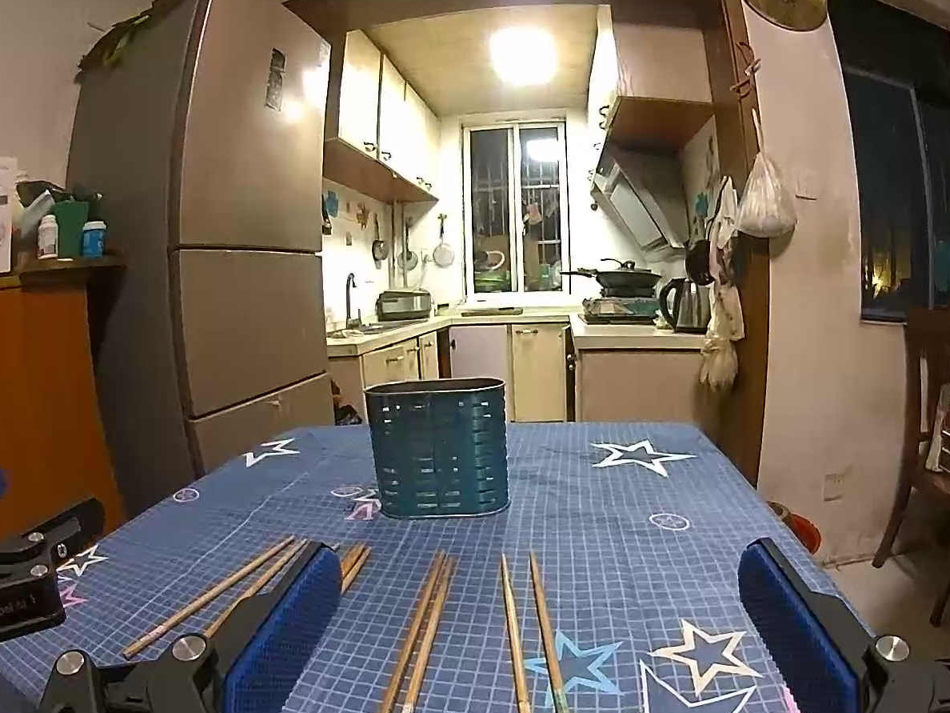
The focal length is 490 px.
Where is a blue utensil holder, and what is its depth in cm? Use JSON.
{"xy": [438, 434], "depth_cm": 49.9}
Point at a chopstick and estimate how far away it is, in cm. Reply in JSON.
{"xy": [508, 600], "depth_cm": 36.0}
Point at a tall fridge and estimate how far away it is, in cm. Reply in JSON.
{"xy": [198, 134], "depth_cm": 72.9}
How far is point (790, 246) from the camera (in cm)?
129.9
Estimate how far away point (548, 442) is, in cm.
76.5
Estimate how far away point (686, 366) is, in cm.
167.7
